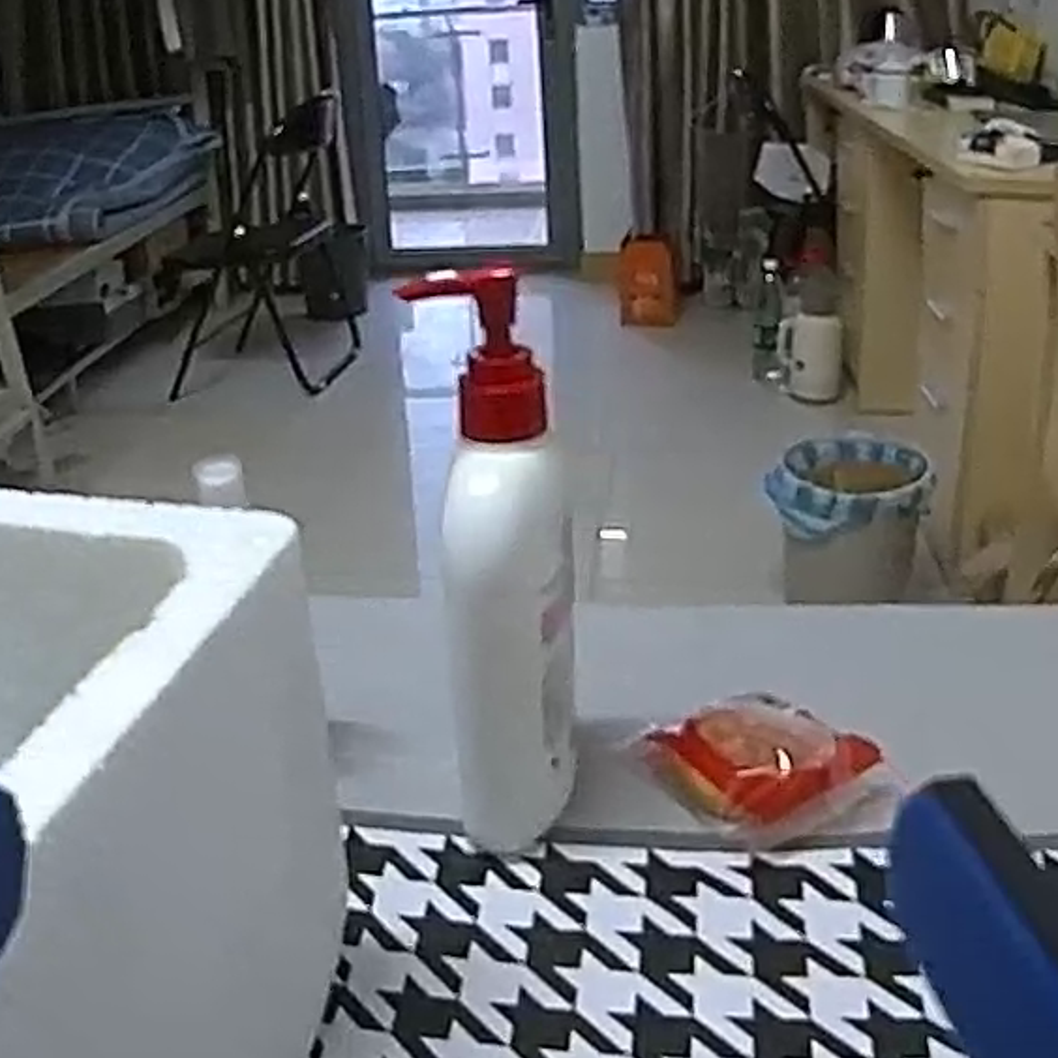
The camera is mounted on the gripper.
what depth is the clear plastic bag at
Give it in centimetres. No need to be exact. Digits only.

38

